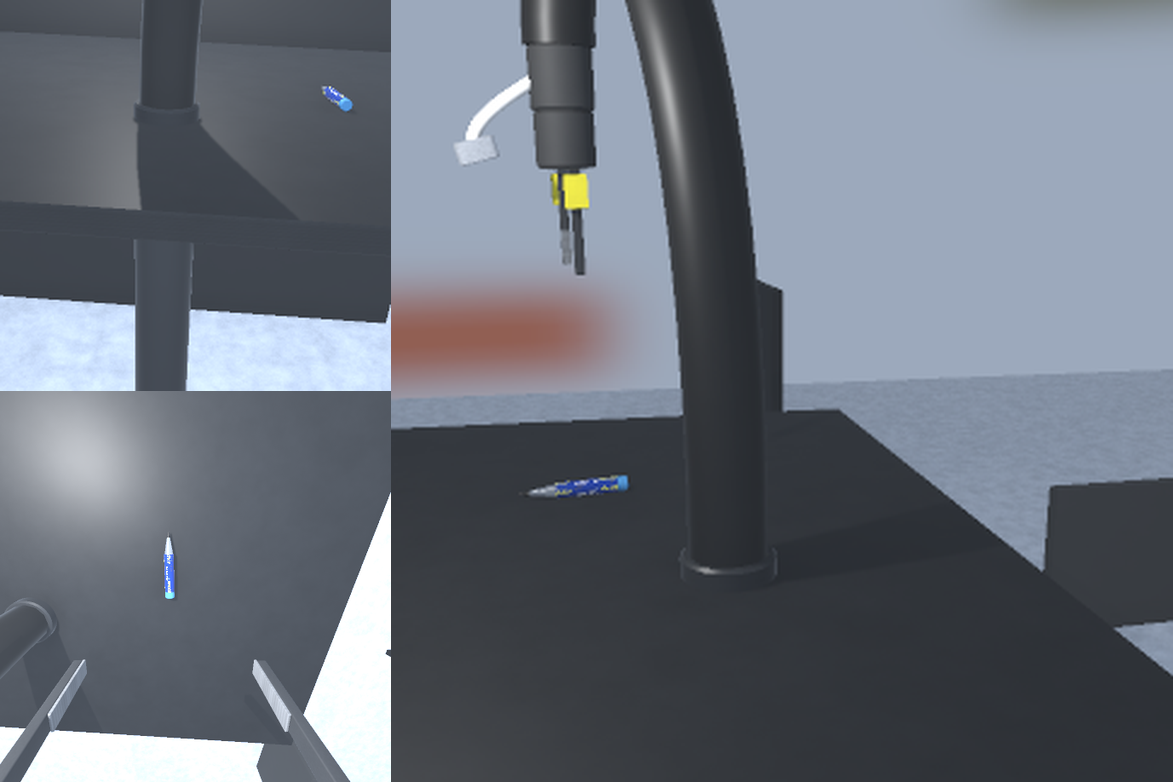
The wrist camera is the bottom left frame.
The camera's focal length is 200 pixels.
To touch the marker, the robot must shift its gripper 0.2 cm to the left, 0.9 cm up and 24.6 cm forward.
